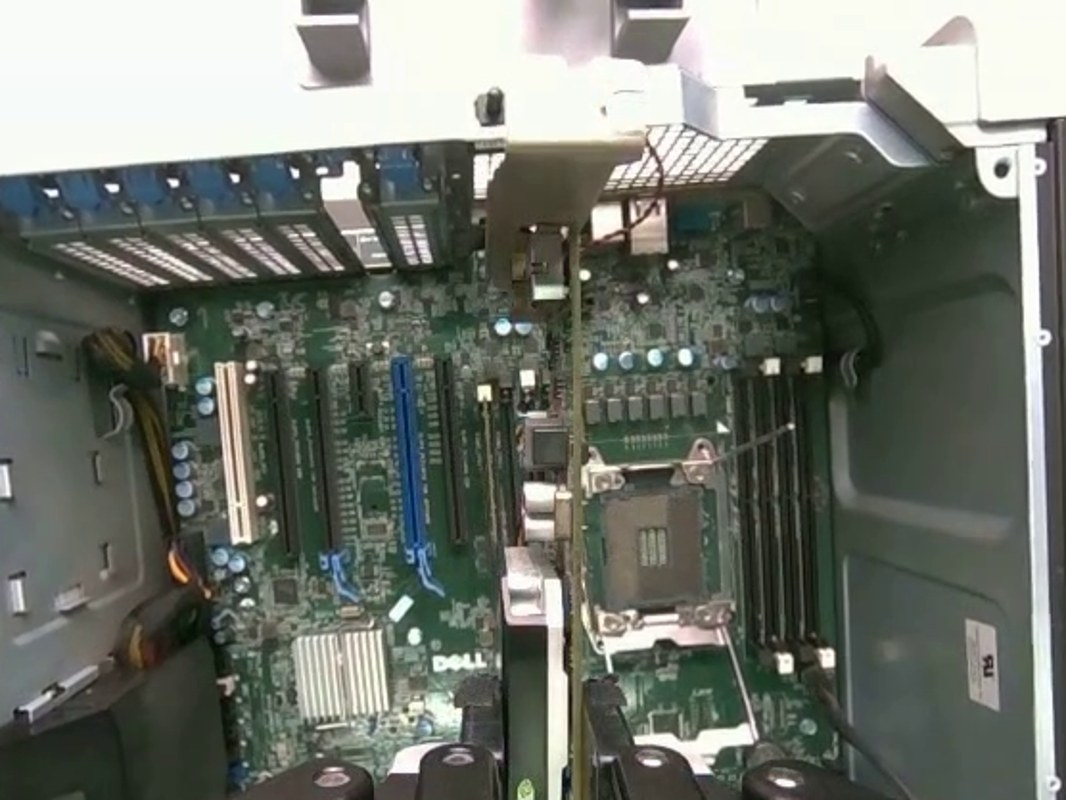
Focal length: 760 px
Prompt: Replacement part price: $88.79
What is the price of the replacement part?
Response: $88.79

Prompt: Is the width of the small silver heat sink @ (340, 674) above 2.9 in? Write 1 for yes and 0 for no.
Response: 0

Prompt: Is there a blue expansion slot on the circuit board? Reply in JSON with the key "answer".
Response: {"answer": "yes"}

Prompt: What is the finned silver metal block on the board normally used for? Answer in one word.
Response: Cooling

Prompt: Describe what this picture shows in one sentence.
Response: A gripper holds a circuit board upright over a green Dell motherboard inside an open computer case.

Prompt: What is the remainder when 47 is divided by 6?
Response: The remainder is 5

